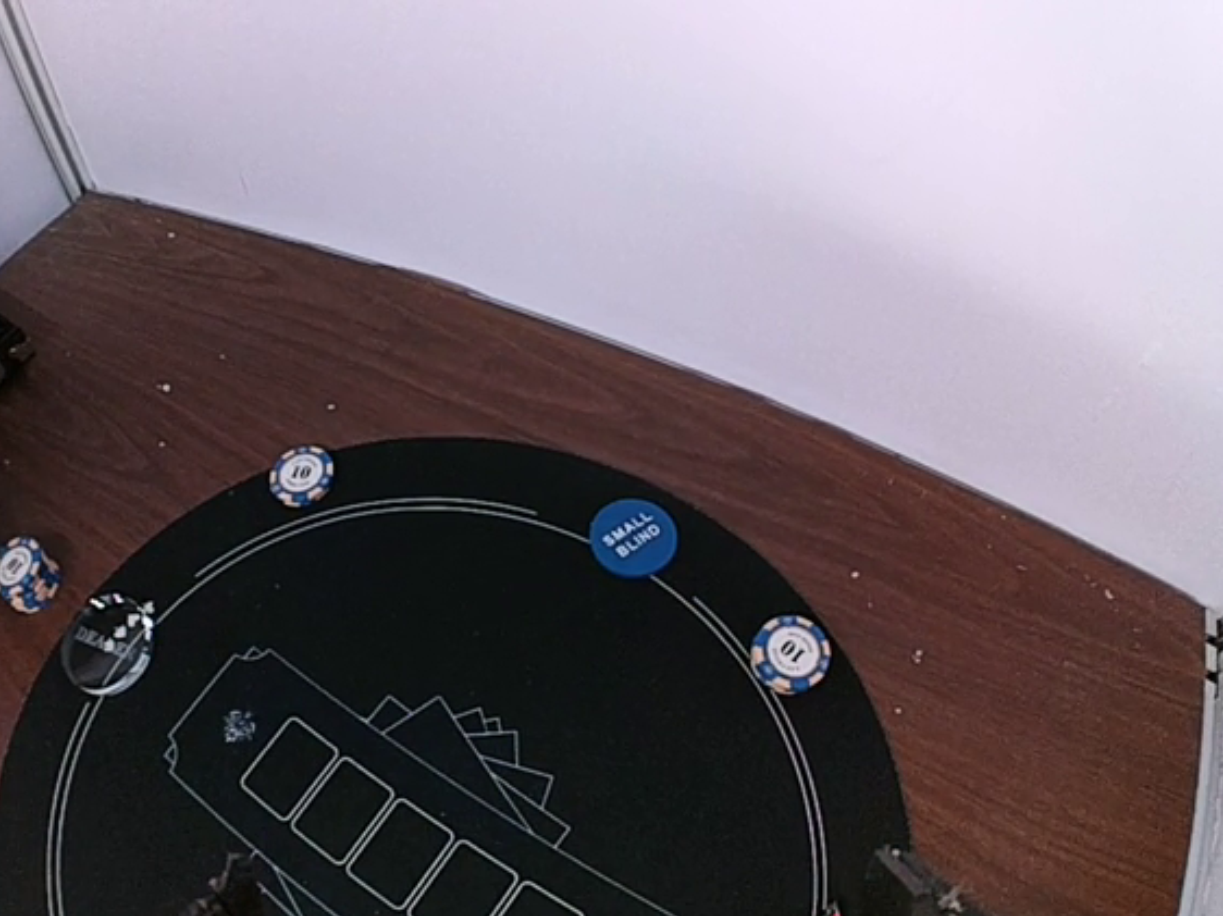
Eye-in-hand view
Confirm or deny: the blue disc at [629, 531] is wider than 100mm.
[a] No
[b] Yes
[a] No

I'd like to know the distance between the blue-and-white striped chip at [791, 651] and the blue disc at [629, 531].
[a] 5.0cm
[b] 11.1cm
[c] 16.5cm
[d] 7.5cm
[b] 11.1cm

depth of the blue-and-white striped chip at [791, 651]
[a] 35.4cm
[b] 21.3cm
[a] 35.4cm

